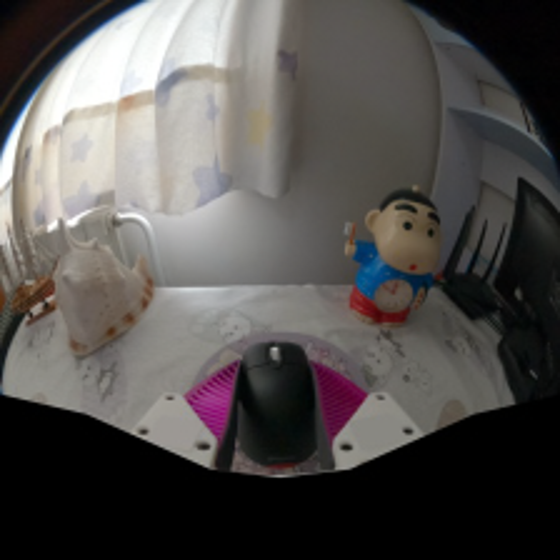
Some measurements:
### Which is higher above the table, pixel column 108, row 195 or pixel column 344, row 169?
Pixel column 344, row 169

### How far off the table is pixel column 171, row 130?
Approximately 28.4 cm

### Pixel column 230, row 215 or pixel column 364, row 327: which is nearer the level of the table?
Pixel column 364, row 327

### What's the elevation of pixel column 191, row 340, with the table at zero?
Approximately 0.0 cm

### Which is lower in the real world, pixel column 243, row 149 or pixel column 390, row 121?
Pixel column 243, row 149

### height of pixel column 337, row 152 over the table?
Approximately 24.4 cm

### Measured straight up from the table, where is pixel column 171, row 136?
Approximately 26.9 cm

